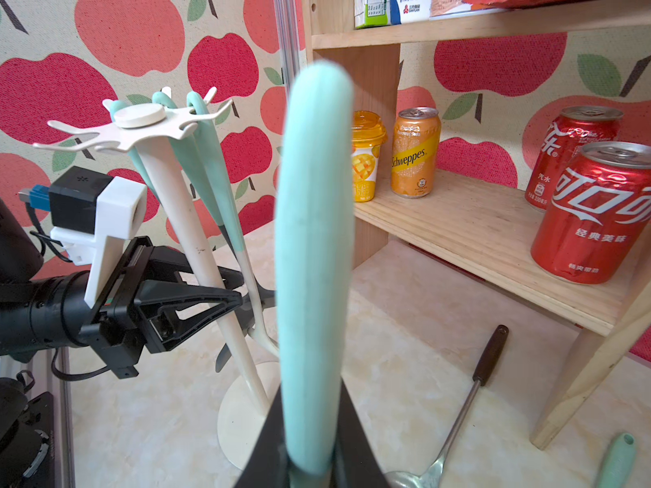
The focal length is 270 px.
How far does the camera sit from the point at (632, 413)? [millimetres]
Approx. 396 mm
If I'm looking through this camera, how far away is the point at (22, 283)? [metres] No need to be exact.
Approx. 0.19 m
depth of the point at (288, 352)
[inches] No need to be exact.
Approx. 2 in
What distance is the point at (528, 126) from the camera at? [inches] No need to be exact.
Approx. 18 in
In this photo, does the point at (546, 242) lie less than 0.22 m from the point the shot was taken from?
No
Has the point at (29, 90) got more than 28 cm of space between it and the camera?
Yes
